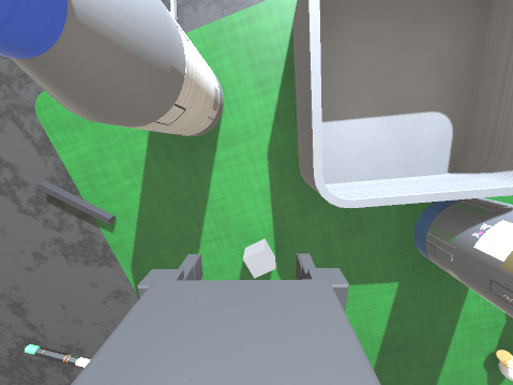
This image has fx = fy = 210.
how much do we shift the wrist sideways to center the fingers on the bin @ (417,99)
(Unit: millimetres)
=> 128 millimetres to the right
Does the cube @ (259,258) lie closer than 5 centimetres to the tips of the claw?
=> Yep
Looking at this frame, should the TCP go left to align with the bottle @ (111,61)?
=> Yep
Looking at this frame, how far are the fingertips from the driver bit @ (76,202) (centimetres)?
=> 15.9 centimetres
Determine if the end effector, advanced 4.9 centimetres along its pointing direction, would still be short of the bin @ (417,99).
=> Nope
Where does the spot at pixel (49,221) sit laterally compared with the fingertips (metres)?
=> 0.188 metres to the left
